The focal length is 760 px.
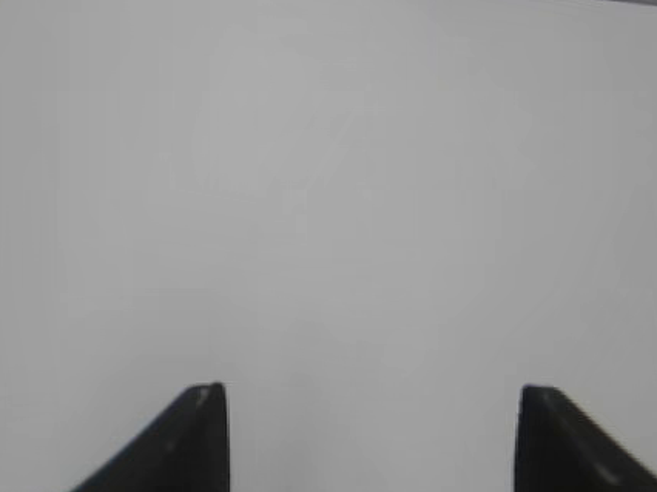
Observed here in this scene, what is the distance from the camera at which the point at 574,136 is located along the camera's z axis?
53.3 centimetres

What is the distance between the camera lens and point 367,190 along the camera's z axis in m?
0.48

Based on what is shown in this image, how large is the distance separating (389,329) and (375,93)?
0.20 meters

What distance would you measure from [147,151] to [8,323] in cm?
14.1

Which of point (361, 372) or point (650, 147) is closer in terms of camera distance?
point (361, 372)

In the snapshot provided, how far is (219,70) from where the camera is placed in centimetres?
54.3

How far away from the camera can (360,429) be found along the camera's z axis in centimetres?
37.4

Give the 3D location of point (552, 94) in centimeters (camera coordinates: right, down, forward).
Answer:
(16.8, -11.3, 56.2)

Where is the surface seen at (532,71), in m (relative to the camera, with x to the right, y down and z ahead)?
(0.157, -0.134, 0.578)

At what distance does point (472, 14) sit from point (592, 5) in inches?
4.40

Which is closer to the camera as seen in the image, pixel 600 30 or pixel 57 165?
pixel 57 165

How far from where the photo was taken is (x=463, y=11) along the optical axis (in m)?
0.62

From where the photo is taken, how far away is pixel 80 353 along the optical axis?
1.258 feet

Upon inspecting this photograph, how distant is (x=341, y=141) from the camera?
0.51 m

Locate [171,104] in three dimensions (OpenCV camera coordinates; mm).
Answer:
(-105, -95, 513)

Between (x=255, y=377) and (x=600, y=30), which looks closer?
(x=255, y=377)

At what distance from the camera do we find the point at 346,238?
453 millimetres

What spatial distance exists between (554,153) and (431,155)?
0.288 ft

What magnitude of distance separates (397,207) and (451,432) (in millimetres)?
152

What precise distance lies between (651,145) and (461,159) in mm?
143

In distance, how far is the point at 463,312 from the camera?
426 millimetres
